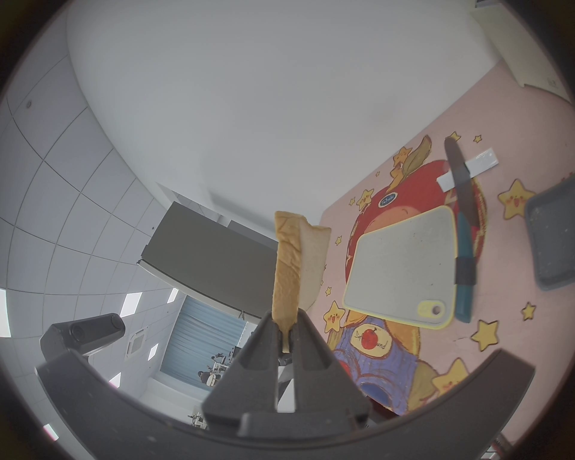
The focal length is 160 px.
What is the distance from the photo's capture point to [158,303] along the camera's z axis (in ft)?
10.631

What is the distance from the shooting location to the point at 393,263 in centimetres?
26.1

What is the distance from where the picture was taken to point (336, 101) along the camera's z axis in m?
0.337

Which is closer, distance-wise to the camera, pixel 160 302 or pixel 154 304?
pixel 154 304

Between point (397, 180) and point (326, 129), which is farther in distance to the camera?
point (326, 129)

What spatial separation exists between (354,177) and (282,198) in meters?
0.428

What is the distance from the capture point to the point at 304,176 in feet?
2.159

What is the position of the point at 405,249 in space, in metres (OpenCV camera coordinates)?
(0.223, 0.037, 0.247)

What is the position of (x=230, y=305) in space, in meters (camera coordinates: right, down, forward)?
(-0.355, 0.480, 0.884)

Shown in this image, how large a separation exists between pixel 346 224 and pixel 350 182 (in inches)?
7.19

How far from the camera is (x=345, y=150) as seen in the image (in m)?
0.467

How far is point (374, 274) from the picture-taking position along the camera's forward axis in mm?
300

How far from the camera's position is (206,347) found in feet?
15.696

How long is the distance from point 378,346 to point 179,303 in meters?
6.519

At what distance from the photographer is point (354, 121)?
366 mm

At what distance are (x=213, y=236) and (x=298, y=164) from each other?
72.0 cm

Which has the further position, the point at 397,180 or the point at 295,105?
the point at 295,105

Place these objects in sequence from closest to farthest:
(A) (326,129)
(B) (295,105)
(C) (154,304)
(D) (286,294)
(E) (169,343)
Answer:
1. (D) (286,294)
2. (B) (295,105)
3. (A) (326,129)
4. (C) (154,304)
5. (E) (169,343)

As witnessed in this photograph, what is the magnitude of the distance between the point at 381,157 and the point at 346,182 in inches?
7.14

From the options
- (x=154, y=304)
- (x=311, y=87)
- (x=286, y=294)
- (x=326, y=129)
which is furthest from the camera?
(x=154, y=304)

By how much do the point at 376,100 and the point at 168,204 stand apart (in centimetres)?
284.7

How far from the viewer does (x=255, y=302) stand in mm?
937

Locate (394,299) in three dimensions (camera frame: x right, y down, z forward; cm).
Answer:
(18.7, 12.2, 22.3)
